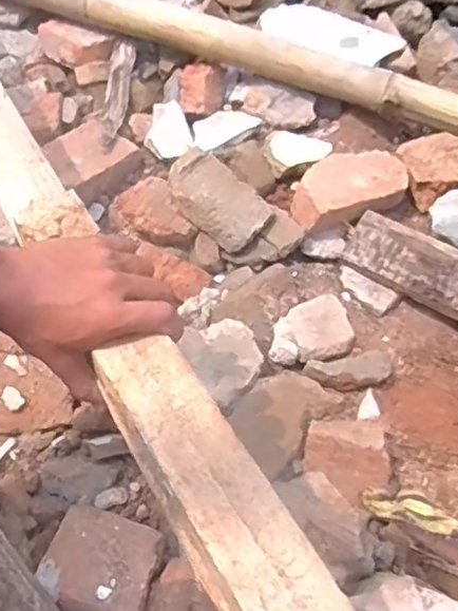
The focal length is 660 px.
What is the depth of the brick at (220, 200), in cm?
75.9
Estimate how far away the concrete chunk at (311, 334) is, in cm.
69.8
